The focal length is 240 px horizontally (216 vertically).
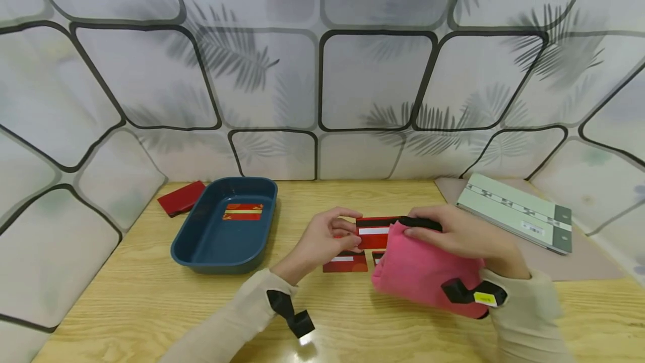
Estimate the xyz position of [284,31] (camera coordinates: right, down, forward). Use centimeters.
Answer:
(-5.8, -25.6, 37.3)

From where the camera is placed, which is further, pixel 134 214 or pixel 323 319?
pixel 134 214

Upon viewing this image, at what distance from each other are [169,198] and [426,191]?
24.71 inches

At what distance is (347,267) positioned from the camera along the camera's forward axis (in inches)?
18.24

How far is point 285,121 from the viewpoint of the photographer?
499 mm

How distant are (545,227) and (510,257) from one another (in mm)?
343

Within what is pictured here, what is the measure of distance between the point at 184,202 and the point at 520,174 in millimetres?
854

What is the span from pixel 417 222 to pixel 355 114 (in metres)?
0.271

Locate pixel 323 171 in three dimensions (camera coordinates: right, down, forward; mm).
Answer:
(5, -27, 609)

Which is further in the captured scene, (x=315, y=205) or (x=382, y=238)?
(x=315, y=205)

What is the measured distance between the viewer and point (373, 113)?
487 millimetres

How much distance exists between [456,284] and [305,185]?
41.2 centimetres

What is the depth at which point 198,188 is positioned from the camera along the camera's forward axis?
0.606 m

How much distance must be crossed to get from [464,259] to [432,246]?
1.78 inches

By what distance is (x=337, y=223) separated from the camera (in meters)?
0.392

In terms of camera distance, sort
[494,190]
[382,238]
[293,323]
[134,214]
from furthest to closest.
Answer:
[494,190] > [134,214] > [382,238] > [293,323]

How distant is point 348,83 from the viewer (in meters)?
0.439

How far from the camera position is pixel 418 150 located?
0.562 meters

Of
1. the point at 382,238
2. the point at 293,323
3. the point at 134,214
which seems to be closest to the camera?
the point at 293,323

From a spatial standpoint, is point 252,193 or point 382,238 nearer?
point 382,238

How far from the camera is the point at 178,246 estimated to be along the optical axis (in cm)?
42.9

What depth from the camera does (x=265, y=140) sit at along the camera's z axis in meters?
0.535

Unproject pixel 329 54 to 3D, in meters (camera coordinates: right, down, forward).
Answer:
(0.014, -0.232, 0.399)
